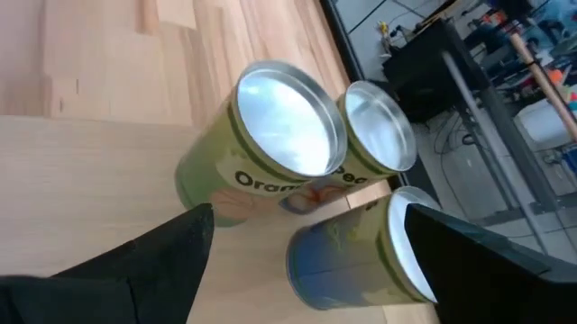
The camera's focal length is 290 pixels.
Left or right: where is the shiny-topped can @ (381,154) relative to the jaws?

right

Tell me the along-axis distance from the gripper's tips to the shiny-topped can @ (381,154). [inches]

3.0 inches

